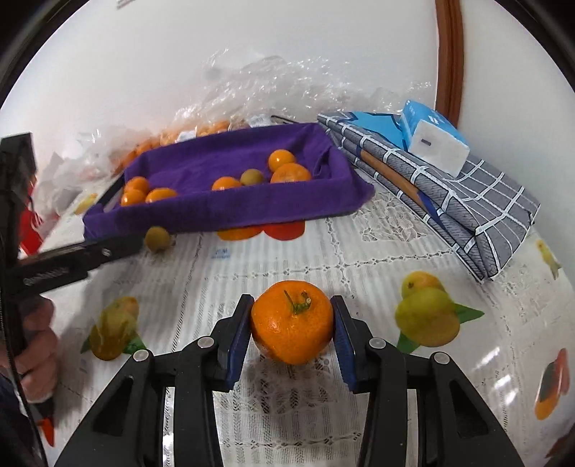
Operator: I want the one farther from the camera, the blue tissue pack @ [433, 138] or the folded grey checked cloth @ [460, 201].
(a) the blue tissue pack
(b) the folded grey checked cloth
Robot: (a) the blue tissue pack
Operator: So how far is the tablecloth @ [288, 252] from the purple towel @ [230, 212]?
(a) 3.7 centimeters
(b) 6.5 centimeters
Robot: (b) 6.5 centimeters
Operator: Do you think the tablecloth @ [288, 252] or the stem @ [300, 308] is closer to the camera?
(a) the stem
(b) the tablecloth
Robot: (a) the stem
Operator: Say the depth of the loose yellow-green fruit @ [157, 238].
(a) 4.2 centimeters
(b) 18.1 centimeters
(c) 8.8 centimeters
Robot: (b) 18.1 centimeters
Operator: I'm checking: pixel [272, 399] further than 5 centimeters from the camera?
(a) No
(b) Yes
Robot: (b) Yes
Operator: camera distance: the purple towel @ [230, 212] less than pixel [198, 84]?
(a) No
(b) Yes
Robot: (b) Yes
